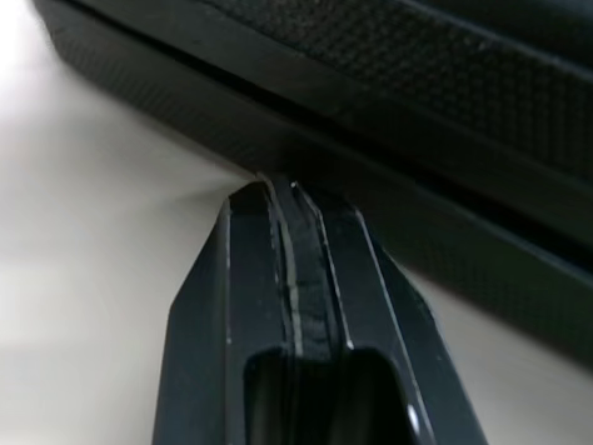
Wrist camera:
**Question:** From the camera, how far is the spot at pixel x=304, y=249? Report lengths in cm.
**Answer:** The spot at pixel x=304, y=249 lies at roughly 6.7 cm from the camera.

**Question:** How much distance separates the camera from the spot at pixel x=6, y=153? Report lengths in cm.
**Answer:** The z-distance from the camera to the spot at pixel x=6, y=153 is 10.5 cm.

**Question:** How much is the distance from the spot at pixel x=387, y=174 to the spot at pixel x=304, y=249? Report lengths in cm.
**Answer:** The estimated distance from the spot at pixel x=304, y=249 to the spot at pixel x=387, y=174 is 2.0 cm.

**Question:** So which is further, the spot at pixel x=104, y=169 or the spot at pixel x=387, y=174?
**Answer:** Ranking the spot at pixel x=104, y=169 and the spot at pixel x=387, y=174 by depth, the farther comes out as the spot at pixel x=104, y=169.

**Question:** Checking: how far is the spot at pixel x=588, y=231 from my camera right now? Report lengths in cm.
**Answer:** The spot at pixel x=588, y=231 is at a depth of 7.1 cm.

